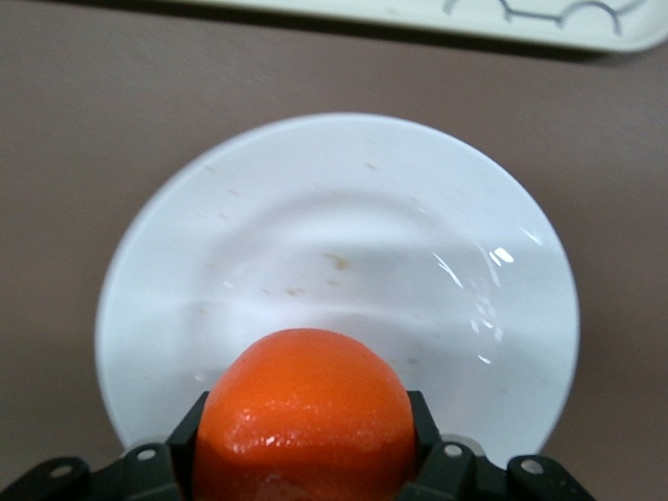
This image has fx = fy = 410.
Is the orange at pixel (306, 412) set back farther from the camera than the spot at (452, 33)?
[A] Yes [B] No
[B] No
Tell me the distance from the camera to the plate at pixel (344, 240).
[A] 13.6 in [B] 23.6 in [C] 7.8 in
[C] 7.8 in
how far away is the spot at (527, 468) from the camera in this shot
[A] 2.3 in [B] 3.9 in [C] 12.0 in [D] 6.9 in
[B] 3.9 in
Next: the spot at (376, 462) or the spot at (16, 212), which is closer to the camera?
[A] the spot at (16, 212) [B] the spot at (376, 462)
[B] the spot at (376, 462)
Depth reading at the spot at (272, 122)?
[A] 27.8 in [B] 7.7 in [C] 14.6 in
[B] 7.7 in
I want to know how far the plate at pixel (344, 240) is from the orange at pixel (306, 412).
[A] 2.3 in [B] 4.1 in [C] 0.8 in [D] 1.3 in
[B] 4.1 in
